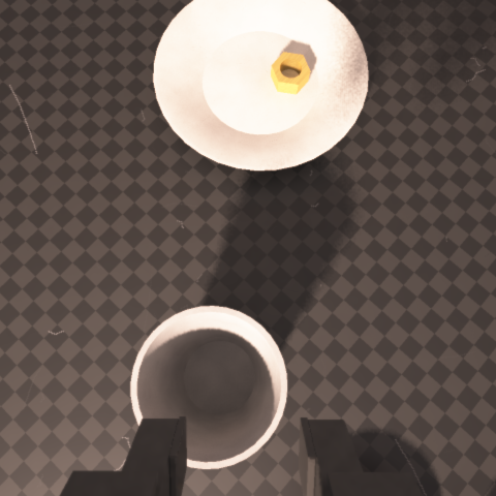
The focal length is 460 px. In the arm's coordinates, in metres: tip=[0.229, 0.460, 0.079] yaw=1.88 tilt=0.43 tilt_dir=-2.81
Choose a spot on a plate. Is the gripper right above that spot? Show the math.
Plate: at (239, 86)
Going straight down, the gripper lands at: (245, 398)
Error right in the picture ≈ -0.006 m
Error up in the picture ≈ 0.230 m
Picture right, in the arm's axes = (cos(yaw), sin(yaw)) = (cos(1.88), sin(1.88)) = (-0.304, 0.953)
Picture up, in the arm's axes = (-sin(yaw), cos(yaw)) = (-0.953, -0.304)
Move = error right × picture right + error up × picture up = -0.006 × (-0.304, 0.953) + 0.230 × (-0.953, -0.304) = (-0.217, -0.076) m
Target = tip + move = (0.229, 0.460) + (-0.217, -0.076) = (0.012, 0.384) m
Length of the move = √((-0.217)² + (-0.076)²) = 0.230 m
Lined up (within 0.02 m)? 0.230 ≥ 0.02, so no
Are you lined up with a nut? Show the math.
Nut: at (292, 64)
Going straight down, the gripper lands at: (245, 398)
Error right in the picture ≈ 0.034 m
Error up in the picture ≈ 0.245 m
Picture right, in the arm's axes = (cos(yaw), sin(yaw)) = (cos(1.88), sin(1.88)) = (-0.304, 0.953)
Picture up, in the arm's axes = (-sin(yaw), cos(yaw)) = (-0.953, -0.304)
Move = error right × picture right + error up × picture up = 0.034 × (-0.304, 0.953) + 0.245 × (-0.953, -0.304) = (-0.244, -0.042) m
Target = tip + move = (0.229, 0.460) + (-0.244, -0.042) = (-0.015, 0.418) m
Length of the move = √((-0.244)² + (-0.042)²) = 0.248 m
Lined up (within 0.02 m)? 0.248 ≥ 0.02, so no
